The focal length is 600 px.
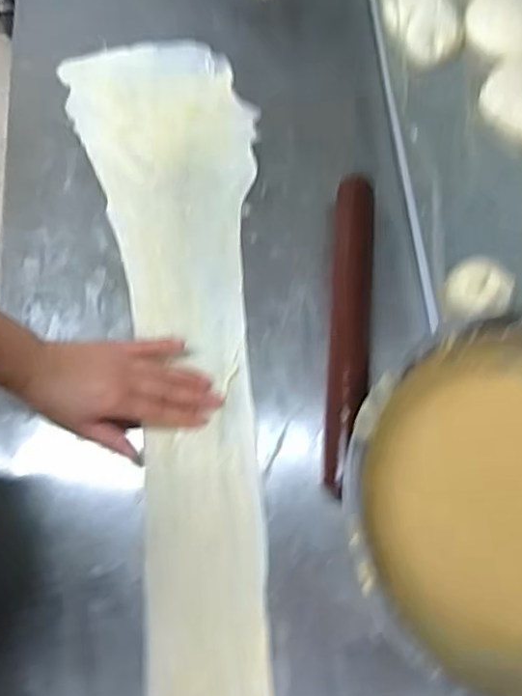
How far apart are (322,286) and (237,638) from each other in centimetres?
34.9

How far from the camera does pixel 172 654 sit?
472 mm

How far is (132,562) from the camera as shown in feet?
1.645

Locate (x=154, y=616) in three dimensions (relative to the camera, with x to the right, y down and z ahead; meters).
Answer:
(-0.090, 0.228, 0.485)

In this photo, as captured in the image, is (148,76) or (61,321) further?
(148,76)

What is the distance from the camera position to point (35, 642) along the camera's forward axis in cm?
47.0

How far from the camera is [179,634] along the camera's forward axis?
1.571 feet

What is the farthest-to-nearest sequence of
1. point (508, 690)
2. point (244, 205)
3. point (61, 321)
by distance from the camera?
point (244, 205)
point (61, 321)
point (508, 690)

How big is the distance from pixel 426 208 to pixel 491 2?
314 mm

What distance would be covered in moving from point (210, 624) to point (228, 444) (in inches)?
6.21

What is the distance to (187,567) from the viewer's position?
0.503 metres

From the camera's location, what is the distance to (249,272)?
2.026ft

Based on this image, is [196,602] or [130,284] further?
[130,284]

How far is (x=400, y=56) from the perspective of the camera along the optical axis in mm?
738

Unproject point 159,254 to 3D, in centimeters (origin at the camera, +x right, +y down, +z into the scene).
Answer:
(-10.2, -8.9, 60.9)

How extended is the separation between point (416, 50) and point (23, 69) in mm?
443

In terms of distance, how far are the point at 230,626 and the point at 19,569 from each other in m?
0.183

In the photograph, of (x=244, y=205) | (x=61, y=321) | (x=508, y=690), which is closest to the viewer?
(x=508, y=690)

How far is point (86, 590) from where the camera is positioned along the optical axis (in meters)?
0.489

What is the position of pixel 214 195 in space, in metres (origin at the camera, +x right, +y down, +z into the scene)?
(-0.049, -0.153, 0.641)

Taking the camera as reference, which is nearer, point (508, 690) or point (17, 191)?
point (508, 690)

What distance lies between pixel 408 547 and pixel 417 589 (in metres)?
0.036

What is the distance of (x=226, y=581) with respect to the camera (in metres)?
0.498
